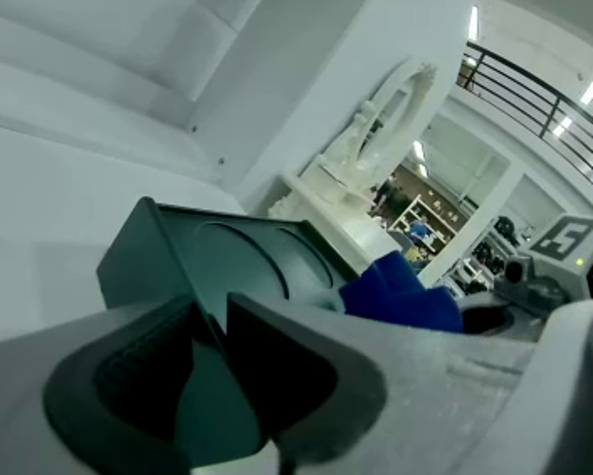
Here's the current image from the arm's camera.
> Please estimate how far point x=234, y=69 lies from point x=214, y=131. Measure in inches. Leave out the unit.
5.6
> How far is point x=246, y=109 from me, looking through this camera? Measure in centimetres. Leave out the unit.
42.8
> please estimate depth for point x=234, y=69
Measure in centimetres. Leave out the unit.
43.6
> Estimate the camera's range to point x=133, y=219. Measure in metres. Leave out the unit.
0.134
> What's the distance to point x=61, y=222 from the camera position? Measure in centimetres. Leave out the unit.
14.9
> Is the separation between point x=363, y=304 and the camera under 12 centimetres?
No.
